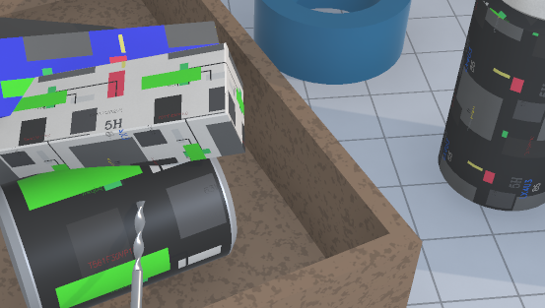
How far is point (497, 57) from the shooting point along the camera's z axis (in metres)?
0.43

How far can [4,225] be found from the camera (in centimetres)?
38.7

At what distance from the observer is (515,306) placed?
455 millimetres

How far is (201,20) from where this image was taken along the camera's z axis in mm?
532

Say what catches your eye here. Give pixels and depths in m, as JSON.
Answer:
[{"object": "jar", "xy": [531, 66], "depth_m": 0.423}, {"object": "can", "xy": [98, 233], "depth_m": 0.393}]

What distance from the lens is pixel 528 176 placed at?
1.560 feet

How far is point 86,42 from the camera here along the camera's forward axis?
1.404 ft

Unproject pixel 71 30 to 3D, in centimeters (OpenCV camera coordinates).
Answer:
(-14.0, -8.6, 57.0)

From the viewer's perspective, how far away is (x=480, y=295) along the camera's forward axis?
1.505 feet

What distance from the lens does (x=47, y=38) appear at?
0.42m
